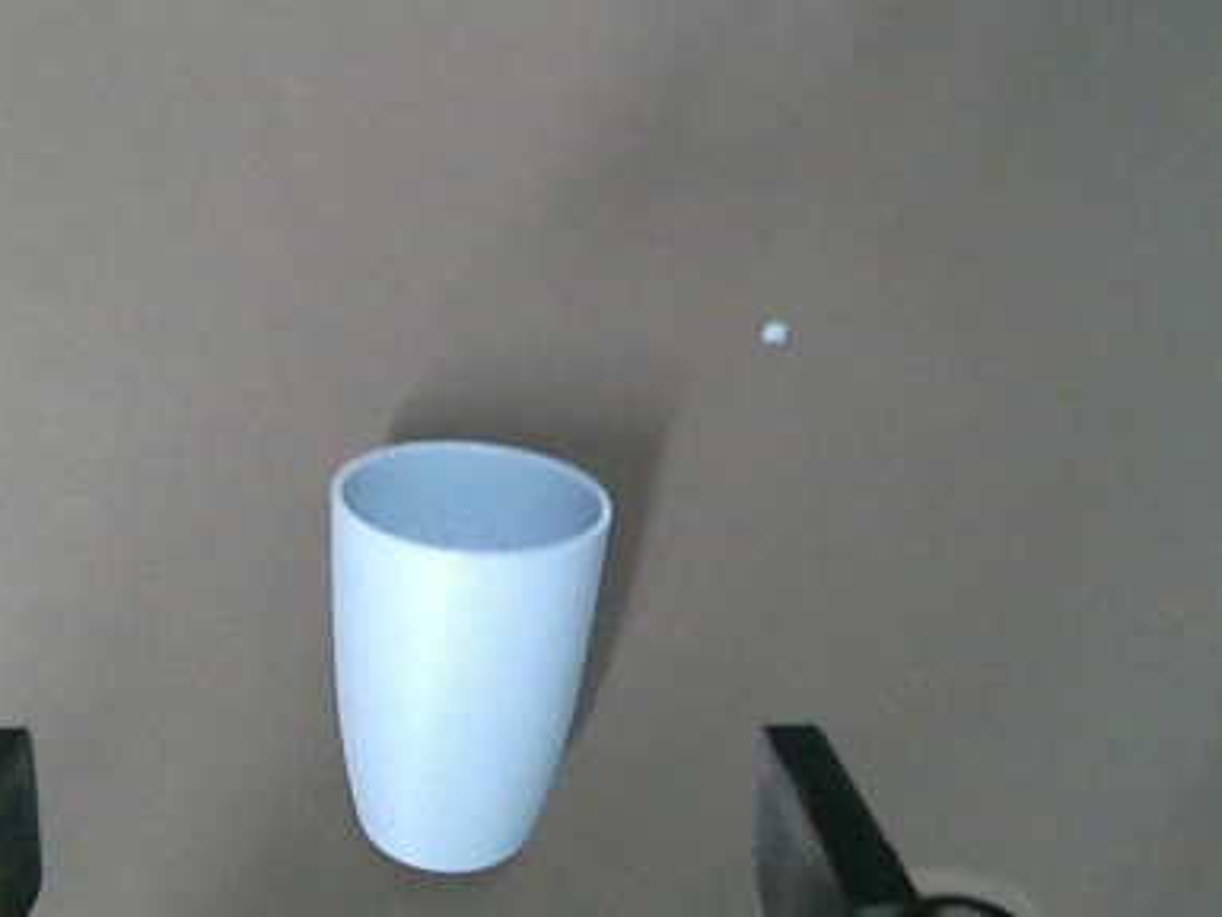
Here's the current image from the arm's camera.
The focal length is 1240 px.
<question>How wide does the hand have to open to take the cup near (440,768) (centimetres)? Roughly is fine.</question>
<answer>7cm</answer>
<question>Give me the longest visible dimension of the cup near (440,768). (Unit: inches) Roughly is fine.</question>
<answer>5in</answer>
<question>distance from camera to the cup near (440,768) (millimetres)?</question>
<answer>319mm</answer>
